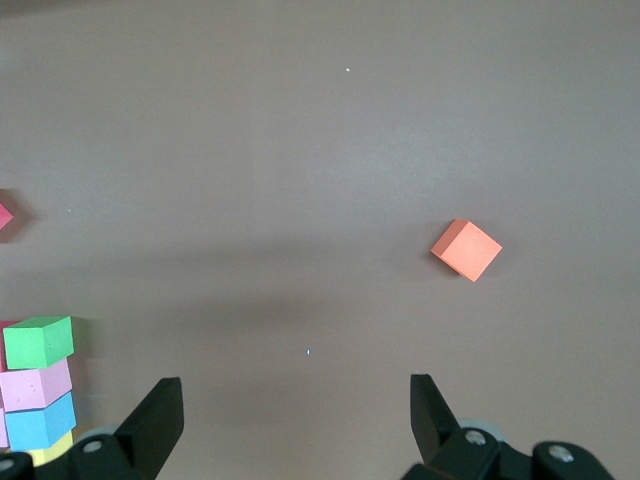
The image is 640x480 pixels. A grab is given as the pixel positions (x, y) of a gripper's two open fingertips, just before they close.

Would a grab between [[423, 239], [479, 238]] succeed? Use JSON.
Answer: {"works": false, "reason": "finger_hits_object"}

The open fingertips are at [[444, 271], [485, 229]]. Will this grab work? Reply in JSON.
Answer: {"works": true}

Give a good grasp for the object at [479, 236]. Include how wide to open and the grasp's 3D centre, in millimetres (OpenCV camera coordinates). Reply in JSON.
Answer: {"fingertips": [[464, 279], [465, 217]], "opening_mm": 90, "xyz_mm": [205, 10, 556]}

